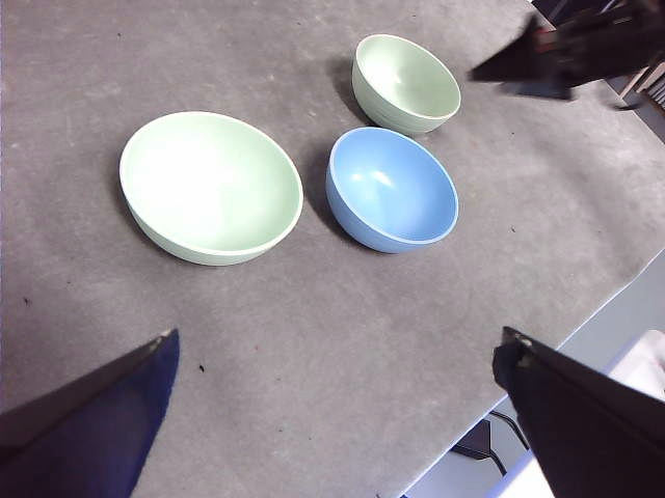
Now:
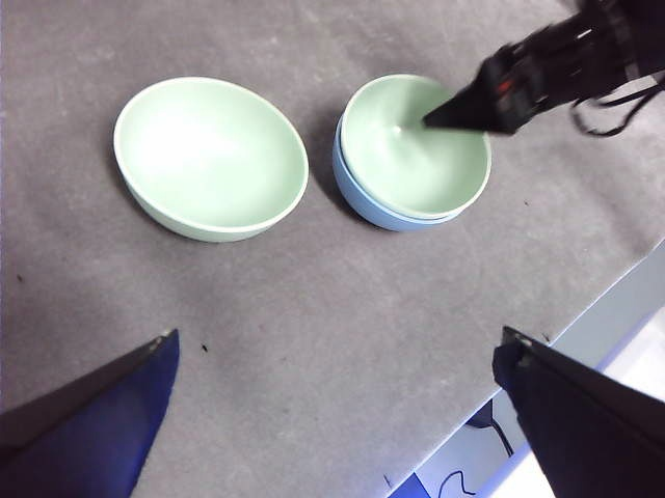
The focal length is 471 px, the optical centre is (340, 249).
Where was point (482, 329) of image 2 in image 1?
[472, 351]
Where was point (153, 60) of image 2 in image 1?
[157, 96]
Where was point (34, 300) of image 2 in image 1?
[39, 321]
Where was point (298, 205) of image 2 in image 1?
[293, 231]
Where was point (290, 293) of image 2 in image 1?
[285, 315]
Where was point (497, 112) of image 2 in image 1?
moved
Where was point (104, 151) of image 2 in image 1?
[109, 180]
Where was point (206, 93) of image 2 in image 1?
[207, 127]
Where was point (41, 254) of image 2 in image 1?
[46, 277]
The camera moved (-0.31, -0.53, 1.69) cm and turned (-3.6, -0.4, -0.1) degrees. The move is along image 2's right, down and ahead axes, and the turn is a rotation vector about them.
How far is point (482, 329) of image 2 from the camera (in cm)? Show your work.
Match in image 1: (472, 351)
Lens distortion: small
Corrected for the turn = (472, 351) rotated by (3.6, 0.4, 0.1) degrees = (474, 321)
Disparity in x = 474 - 482 = -8 px, too small to triangulate
Depth: about 43.5 cm
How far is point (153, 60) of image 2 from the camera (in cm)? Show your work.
Match in image 1: (157, 96)
Lens distortion: small
Corrected for the turn = (157, 96) rotated by (3.6, 0.4, 0.1) degrees = (157, 63)
Disparity in x = 157 - 153 = 4 px, too small to triangulate
Depth: about 43.2 cm
